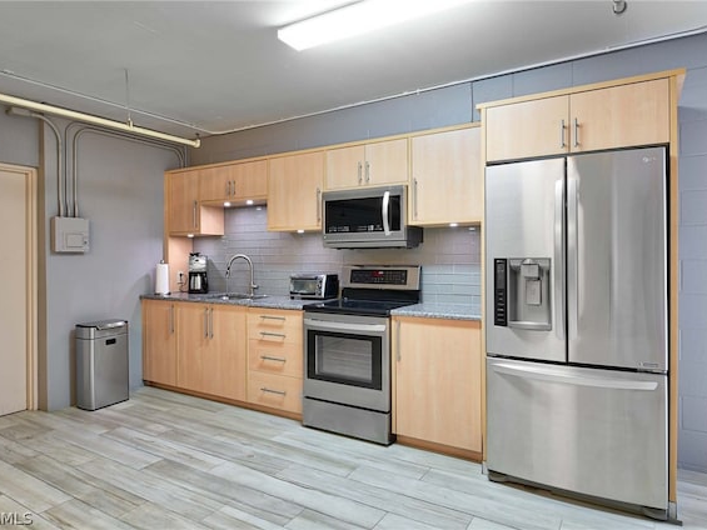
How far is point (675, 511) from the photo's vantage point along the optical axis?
238 cm

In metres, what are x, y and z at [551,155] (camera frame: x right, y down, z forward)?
(1.13, -0.63, 2.65)

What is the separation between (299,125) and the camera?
445cm

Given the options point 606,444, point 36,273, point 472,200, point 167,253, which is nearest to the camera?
point 606,444

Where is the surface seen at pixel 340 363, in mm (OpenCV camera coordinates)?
(-98, 758, 3528)

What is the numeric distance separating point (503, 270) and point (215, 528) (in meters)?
2.09

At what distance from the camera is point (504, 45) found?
2972 mm

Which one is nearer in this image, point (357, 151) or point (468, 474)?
point (468, 474)

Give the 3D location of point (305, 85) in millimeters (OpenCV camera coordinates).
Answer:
(-379, -1424, 3620)

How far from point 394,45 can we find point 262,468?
113 inches

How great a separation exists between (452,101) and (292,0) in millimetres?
1719

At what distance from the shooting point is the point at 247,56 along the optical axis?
3.08m

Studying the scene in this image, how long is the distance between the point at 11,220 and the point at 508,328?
4140 millimetres

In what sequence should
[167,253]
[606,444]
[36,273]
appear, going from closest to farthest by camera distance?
[606,444] → [36,273] → [167,253]

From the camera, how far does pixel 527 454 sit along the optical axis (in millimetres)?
2678

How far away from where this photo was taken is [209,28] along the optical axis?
106 inches

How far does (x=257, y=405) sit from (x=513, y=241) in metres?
2.63

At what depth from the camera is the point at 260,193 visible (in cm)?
426

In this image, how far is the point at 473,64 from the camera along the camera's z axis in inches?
128

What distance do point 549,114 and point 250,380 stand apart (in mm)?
3087

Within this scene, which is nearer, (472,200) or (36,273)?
(472,200)

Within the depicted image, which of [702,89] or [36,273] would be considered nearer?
[702,89]

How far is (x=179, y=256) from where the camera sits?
16.6 feet
